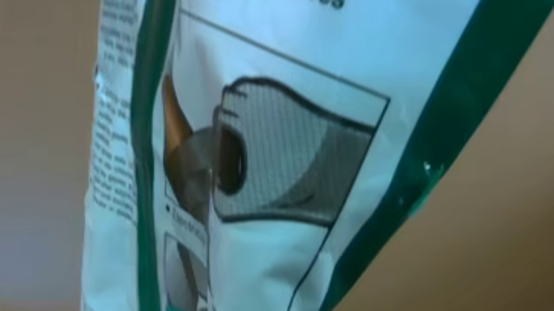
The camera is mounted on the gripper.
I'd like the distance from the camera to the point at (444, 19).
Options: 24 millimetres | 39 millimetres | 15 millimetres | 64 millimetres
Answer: 64 millimetres
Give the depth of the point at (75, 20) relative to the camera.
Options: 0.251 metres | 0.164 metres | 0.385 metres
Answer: 0.251 metres
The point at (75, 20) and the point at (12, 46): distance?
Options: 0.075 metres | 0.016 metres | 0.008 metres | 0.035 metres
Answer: 0.035 metres
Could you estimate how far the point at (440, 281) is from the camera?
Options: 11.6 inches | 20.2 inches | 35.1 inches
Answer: 20.2 inches
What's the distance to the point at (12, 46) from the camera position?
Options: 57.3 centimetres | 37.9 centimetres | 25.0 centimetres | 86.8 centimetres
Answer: 25.0 centimetres
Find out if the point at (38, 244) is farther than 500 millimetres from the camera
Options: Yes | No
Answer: No
